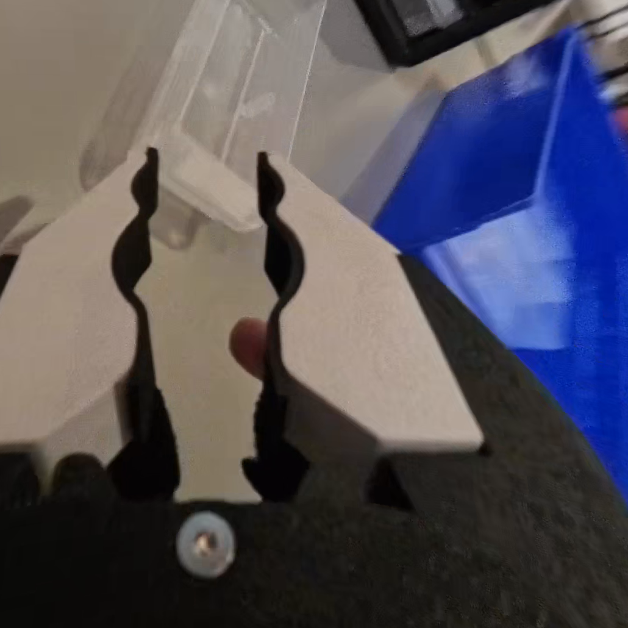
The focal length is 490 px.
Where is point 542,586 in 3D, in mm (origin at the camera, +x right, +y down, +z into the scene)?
(21, 26, 63)

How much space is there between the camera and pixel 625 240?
20.41 inches

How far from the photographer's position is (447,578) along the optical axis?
5.7 centimetres

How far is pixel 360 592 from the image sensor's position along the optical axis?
55 mm

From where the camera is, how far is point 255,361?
0.638 ft

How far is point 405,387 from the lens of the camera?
7.7cm

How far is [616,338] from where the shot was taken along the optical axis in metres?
0.44

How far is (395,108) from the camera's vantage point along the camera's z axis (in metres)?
0.37

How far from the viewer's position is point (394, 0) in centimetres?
34.5

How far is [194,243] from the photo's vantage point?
20.9cm

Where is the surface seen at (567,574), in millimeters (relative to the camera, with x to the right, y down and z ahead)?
(24, 25, 64)

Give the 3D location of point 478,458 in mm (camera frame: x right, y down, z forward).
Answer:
(19, 16, 72)
